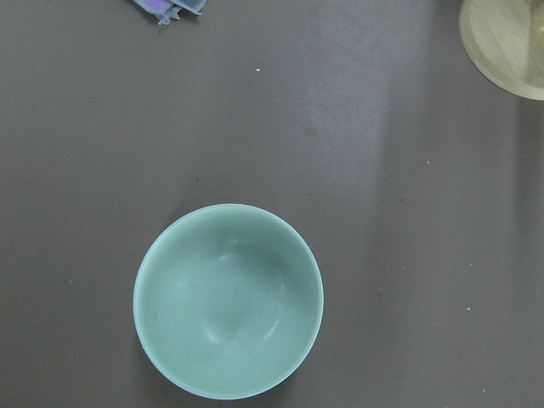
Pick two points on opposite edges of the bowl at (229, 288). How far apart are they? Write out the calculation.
True size ≈ 13.5 cm
Edge pixels: (133, 301), (323, 301)
Size in the image = 323 − 133 = 190 px
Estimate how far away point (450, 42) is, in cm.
38.5
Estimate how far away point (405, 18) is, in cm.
39.1
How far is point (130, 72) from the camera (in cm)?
37.9
